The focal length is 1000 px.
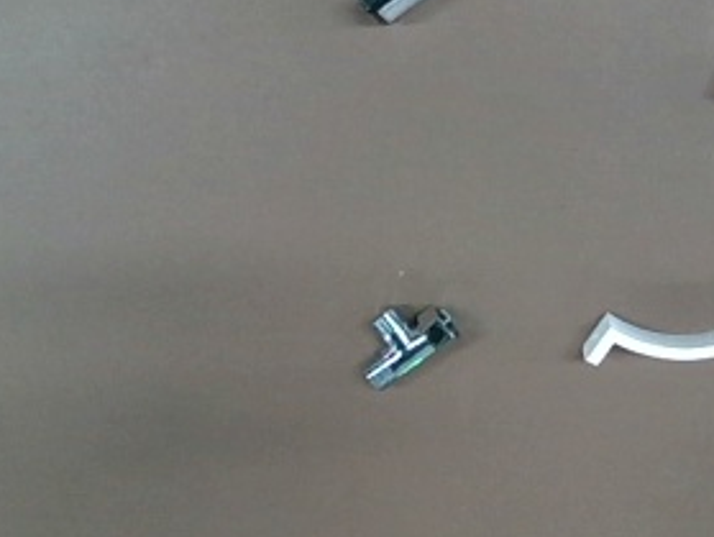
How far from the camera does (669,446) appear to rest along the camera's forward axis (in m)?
0.56

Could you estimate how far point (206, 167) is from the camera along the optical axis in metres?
0.58

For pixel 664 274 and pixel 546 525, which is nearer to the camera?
pixel 664 274

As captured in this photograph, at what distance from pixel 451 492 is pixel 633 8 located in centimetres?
29.8

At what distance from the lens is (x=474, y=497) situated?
59.1 cm

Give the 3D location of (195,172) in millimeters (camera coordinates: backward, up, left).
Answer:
(-583, 56, 92)

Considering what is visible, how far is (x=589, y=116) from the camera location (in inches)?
21.21

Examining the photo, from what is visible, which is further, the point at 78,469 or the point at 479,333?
the point at 78,469

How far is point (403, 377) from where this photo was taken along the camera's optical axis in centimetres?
58.4

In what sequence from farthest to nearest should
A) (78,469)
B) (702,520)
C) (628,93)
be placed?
(78,469) → (702,520) → (628,93)

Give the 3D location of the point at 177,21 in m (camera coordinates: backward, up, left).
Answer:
(-0.568, 0.140, 0.101)

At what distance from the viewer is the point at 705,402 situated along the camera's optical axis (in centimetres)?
55.7

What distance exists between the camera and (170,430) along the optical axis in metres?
0.61

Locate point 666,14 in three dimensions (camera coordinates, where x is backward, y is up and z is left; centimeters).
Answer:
(-52.2, 13.8, -16.8)

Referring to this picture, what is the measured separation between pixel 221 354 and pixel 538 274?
19.4 cm

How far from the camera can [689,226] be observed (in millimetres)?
541

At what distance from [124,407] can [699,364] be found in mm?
343

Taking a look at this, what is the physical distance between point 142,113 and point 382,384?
0.21m

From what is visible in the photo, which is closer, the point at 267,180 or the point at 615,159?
the point at 615,159

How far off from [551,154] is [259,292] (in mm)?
187

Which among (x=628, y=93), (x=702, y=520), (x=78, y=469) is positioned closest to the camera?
(x=628, y=93)

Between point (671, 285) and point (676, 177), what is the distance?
0.200 ft

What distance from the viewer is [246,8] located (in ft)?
1.84
